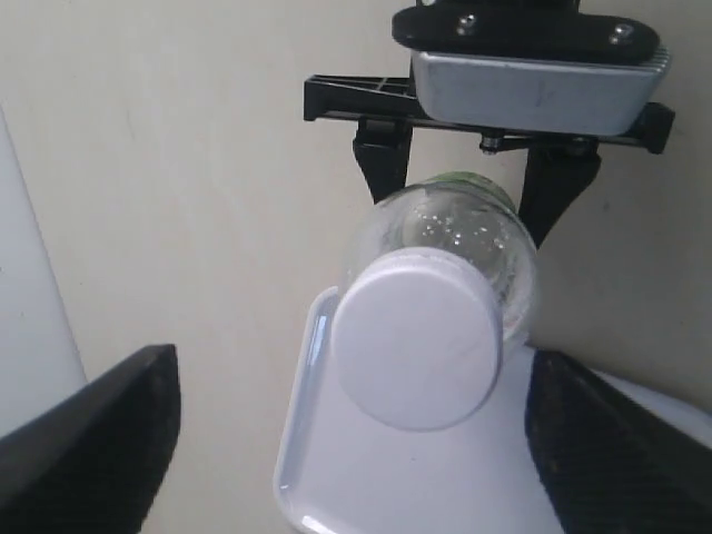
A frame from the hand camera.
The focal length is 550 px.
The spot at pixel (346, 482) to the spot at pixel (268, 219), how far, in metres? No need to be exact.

I'd say 0.20m.

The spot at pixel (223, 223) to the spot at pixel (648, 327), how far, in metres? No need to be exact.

I'd say 0.29m.

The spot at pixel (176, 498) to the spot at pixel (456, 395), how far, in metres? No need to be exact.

I'd say 0.43m.

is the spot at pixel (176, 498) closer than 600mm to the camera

yep

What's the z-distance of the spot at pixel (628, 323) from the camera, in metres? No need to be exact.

It's roughly 0.32m from the lens.

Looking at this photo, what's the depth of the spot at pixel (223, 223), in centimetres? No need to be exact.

The depth is 42cm.

